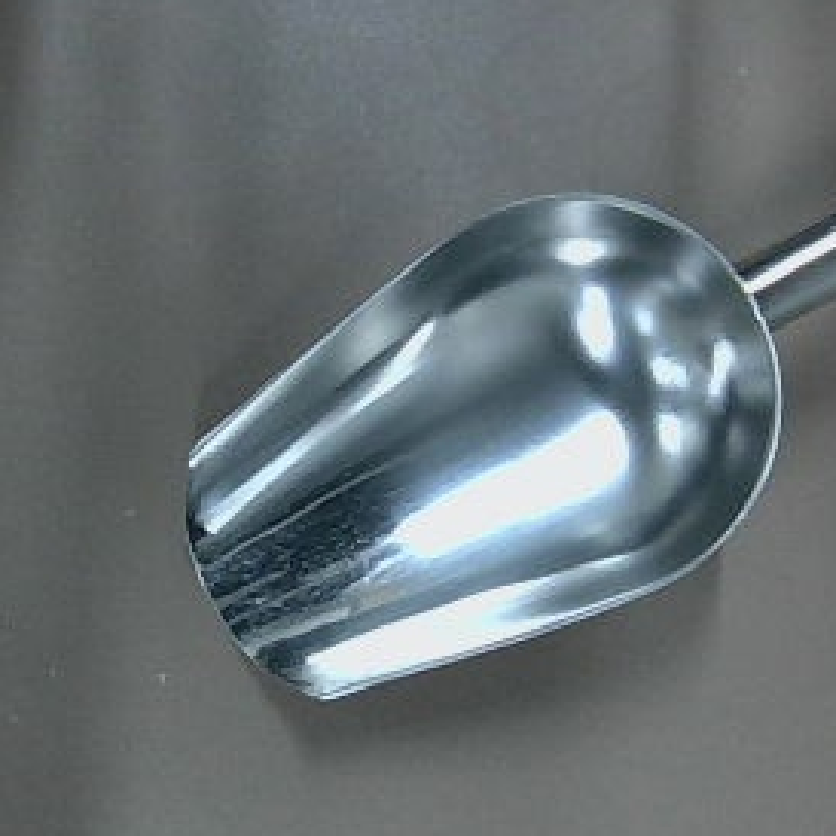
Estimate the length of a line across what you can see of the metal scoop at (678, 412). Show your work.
Actual size ≈ 8.6 cm
Endpoints: (602, 197), (724, 542)
Size in pixels = √((724 - 602)² + (542 - 197)²) = 366 px
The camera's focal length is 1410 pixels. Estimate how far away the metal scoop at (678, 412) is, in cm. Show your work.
Distance from the camera = focal length · actual size / size in pixels = 1410 · 8.6 / 366 = 33.1 cm
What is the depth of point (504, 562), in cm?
34.2
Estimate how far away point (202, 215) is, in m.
0.370
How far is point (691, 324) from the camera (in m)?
0.334
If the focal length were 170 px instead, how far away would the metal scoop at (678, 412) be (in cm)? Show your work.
Distance from the camera = focal length · actual size / size in pixels = 170 · 8.6 / 366 = 4.0 cm
